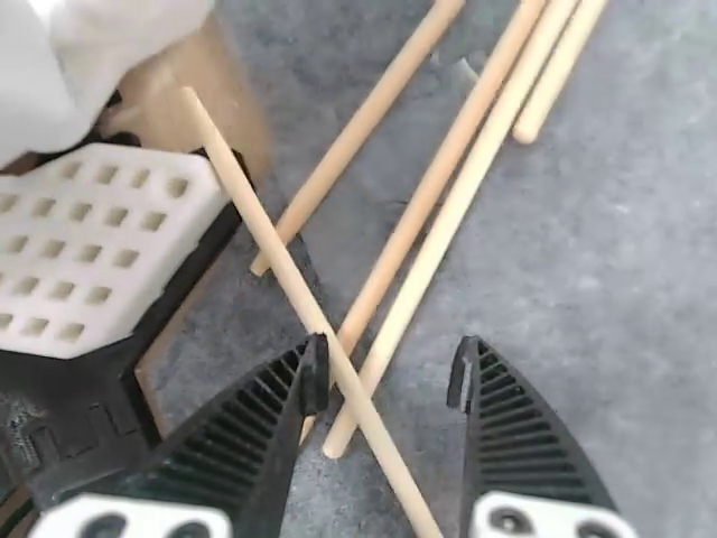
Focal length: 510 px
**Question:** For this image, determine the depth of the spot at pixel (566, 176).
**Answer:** 12.4 cm

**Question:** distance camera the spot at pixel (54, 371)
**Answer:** 12.9 cm

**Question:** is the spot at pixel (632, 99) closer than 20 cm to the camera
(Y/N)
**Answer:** Y

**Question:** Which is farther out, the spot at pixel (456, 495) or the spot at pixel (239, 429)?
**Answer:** The spot at pixel (456, 495)

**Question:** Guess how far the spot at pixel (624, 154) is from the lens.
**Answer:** 12.3 cm

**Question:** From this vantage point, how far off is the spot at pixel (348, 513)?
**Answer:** 13.3 cm

